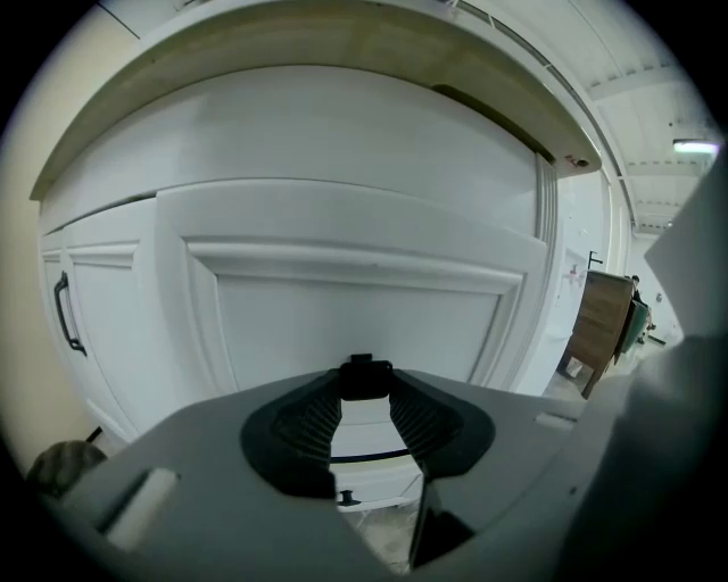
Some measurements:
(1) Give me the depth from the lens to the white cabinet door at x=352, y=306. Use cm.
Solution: 10.3 centimeters
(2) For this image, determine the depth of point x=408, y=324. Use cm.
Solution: 11.0 centimeters
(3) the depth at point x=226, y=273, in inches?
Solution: 3.4 inches
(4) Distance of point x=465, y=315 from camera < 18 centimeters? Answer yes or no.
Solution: Yes
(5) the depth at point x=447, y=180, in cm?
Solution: 8.6 centimeters
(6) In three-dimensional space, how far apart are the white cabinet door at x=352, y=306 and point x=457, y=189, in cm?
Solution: 9.7 centimeters
